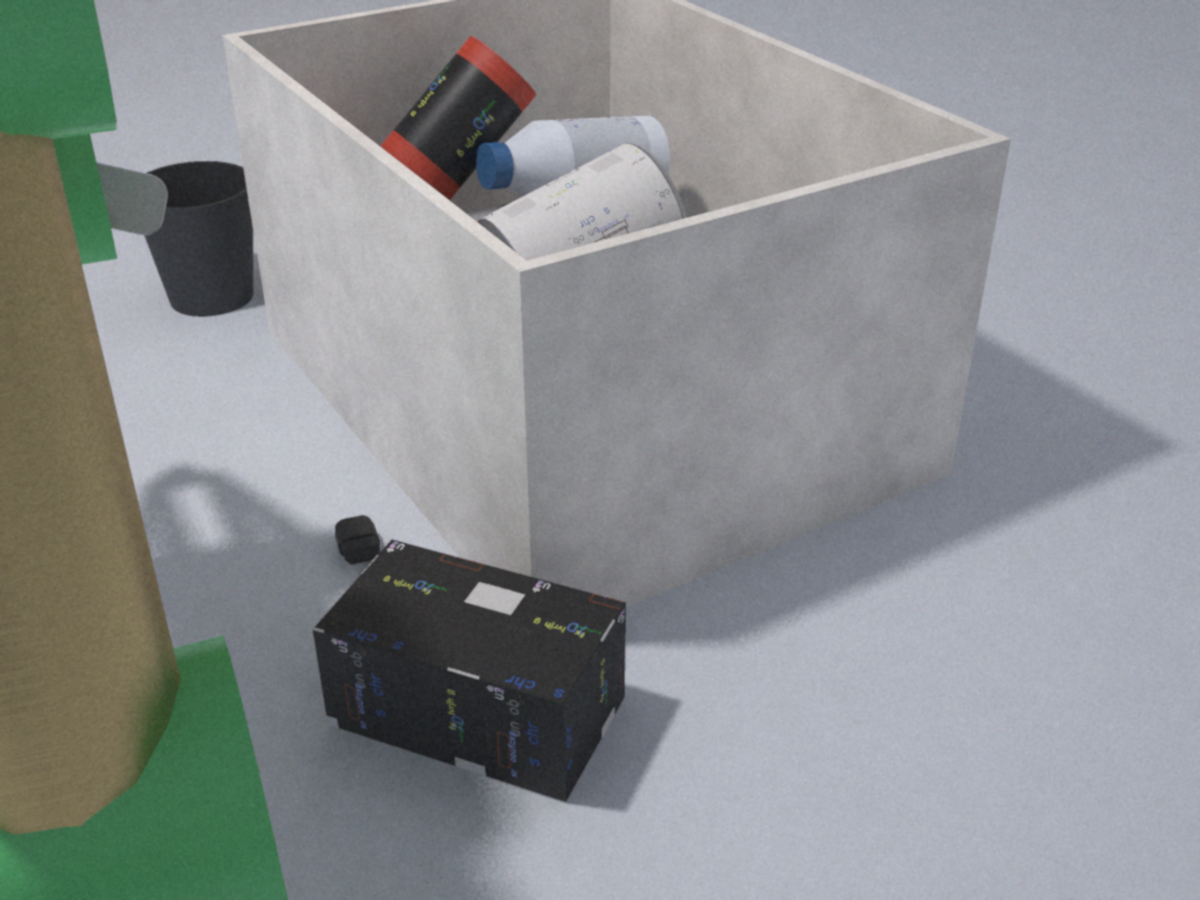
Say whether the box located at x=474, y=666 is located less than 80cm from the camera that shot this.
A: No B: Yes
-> B
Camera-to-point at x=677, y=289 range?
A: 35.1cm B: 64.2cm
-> B
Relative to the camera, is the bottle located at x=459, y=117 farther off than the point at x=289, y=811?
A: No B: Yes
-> B
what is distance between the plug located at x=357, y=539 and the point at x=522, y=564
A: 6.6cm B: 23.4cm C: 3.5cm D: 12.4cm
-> D
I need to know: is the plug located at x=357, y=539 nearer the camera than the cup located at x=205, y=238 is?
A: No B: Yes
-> B
